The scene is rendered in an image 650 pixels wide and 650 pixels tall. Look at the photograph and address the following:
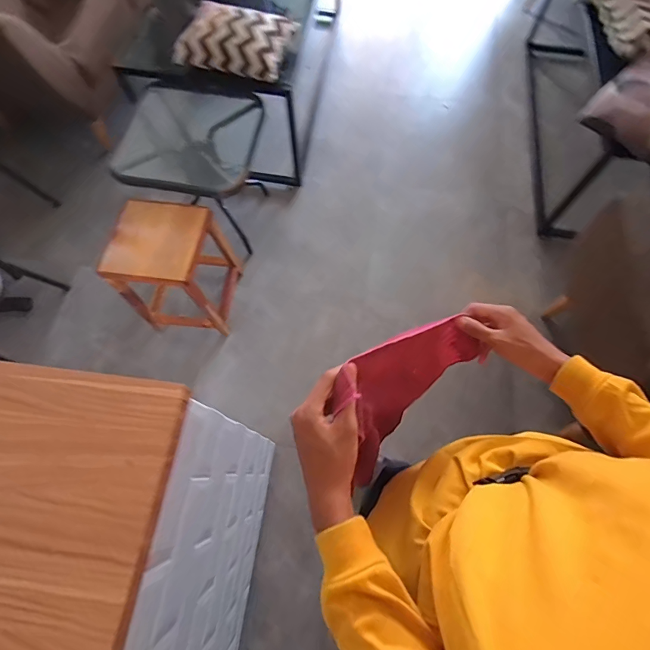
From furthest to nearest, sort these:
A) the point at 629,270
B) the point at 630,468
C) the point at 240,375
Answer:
the point at 240,375 → the point at 629,270 → the point at 630,468

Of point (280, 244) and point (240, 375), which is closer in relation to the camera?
point (240, 375)

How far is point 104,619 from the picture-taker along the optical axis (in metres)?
0.418

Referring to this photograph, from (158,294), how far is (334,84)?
132.3cm

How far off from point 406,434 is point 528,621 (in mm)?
1246

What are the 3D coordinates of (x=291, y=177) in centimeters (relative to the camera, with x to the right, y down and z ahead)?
(-14.6, -66.0, 172.8)

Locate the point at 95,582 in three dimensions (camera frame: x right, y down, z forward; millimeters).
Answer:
(-234, 261, 429)

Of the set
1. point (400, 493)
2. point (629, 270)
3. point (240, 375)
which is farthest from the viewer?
point (240, 375)

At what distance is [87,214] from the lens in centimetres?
207.9

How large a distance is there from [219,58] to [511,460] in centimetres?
142.8

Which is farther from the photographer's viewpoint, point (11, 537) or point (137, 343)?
point (137, 343)

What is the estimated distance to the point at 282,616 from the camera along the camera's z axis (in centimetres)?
127.6

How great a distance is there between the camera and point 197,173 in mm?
1221

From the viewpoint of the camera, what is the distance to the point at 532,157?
171.2 centimetres

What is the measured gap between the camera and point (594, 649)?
0.653ft

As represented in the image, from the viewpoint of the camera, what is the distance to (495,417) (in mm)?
1416

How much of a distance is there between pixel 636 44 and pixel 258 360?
1.632 m

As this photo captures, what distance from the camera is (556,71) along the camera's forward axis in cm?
194.4

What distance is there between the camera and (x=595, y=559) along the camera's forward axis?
0.772 ft

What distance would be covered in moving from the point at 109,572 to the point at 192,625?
1.143 feet

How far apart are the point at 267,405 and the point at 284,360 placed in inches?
6.66

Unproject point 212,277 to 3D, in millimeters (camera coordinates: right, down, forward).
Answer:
(-472, -205, 1683)
